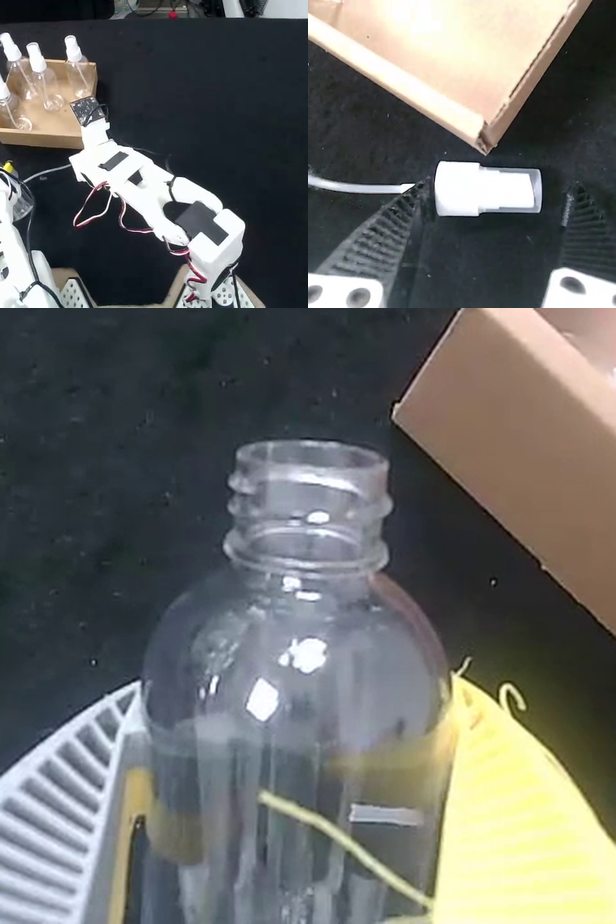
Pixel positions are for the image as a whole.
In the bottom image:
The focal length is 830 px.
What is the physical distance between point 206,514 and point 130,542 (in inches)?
0.78

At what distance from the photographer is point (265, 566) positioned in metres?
0.108

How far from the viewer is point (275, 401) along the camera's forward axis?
0.211 m

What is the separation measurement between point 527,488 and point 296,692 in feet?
0.380

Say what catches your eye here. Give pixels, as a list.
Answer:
- clear bottle (304, 584)

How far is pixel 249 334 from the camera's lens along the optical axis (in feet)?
0.701

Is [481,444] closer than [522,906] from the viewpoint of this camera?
No

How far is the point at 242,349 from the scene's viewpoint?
0.212m

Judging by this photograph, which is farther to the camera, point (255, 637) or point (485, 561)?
point (485, 561)

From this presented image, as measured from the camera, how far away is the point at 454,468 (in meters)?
0.214

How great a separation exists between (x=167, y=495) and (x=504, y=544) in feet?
0.290

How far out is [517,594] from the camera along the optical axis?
0.216m

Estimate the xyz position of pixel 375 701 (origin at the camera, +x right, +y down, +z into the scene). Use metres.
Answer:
(0.009, 0.011, 0.106)

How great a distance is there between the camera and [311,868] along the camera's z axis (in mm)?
105

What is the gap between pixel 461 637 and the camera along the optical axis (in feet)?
0.688

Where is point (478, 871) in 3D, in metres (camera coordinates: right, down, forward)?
(0.019, 0.029, 0.095)
